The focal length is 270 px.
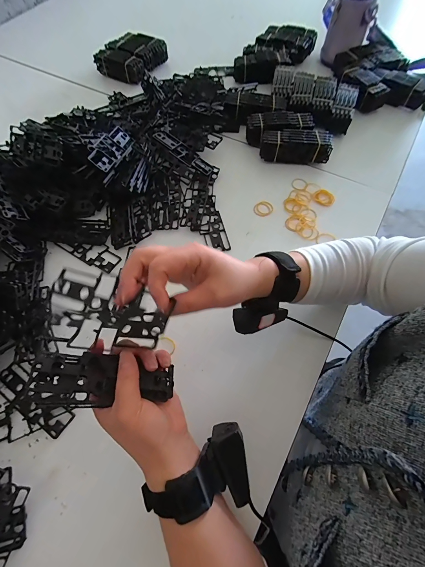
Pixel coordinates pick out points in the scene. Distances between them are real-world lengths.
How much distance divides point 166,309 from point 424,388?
0.211 metres

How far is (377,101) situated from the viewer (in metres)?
0.616

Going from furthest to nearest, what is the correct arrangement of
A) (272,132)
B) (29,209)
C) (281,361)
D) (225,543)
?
(272,132), (29,209), (281,361), (225,543)

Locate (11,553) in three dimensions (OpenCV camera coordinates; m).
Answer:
(-0.210, 0.282, 0.267)

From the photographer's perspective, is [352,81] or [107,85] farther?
[107,85]

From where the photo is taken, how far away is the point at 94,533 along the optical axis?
28.7 centimetres

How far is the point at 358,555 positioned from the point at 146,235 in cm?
44.1

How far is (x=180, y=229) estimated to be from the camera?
0.465 m

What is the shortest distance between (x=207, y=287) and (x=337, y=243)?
19.8 centimetres

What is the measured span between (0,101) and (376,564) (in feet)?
3.315

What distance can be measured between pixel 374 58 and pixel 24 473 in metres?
1.040

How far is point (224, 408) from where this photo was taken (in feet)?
1.279

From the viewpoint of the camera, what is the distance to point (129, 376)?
240 mm

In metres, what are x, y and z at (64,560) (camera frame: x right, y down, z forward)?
(-0.157, 0.293, 0.269)

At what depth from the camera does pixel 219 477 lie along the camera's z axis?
24.4 centimetres

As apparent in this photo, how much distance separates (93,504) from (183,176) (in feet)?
1.668

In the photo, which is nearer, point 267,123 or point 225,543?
point 225,543

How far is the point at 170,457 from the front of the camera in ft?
0.751

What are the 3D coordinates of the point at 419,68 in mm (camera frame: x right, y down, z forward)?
(515, -535, 691)

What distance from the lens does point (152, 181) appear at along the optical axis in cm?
49.4

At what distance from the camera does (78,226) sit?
1.519 ft

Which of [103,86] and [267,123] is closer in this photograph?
[267,123]

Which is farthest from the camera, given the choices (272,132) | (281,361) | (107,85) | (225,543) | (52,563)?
(107,85)
